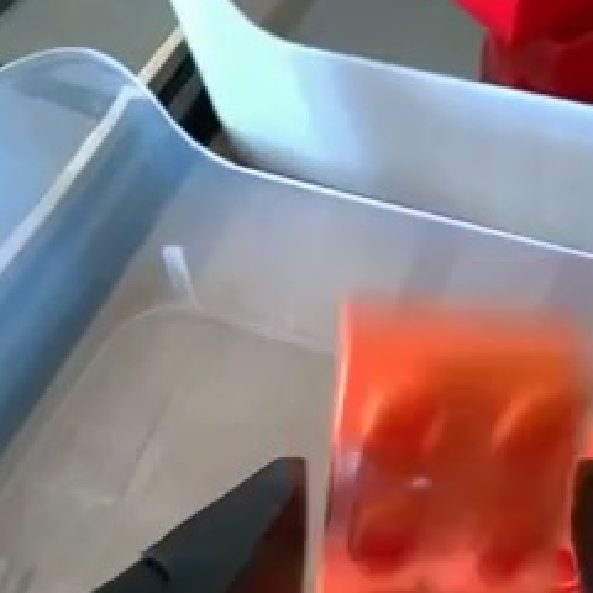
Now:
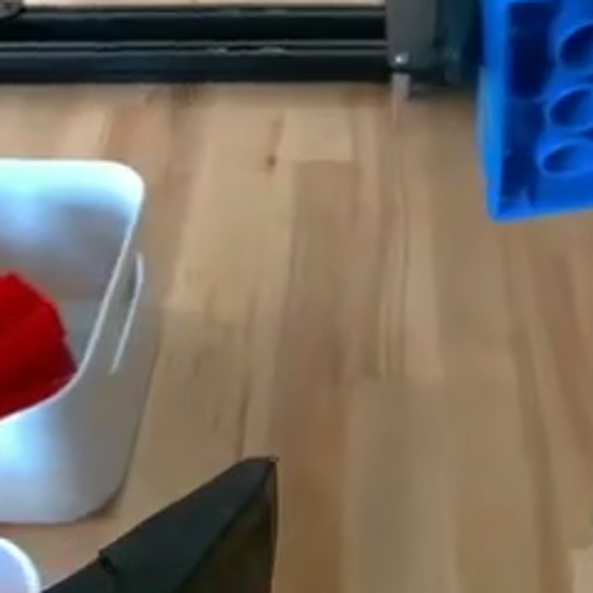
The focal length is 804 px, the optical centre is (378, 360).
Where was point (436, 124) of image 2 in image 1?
out of view
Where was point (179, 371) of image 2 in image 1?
out of view
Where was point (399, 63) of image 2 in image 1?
out of view
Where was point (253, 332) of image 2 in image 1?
out of view
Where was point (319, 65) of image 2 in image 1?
out of view
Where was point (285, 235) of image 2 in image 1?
out of view
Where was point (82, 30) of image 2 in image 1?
out of view
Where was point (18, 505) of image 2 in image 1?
out of view
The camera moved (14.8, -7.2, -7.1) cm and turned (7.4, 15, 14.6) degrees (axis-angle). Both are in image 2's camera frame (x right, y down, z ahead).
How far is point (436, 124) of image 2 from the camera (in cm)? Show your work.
In image 1: out of view, so can't triangulate
Depth ≈ 50.7 cm
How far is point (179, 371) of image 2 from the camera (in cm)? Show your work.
In image 1: out of view, so can't triangulate
Depth ≈ 37.4 cm
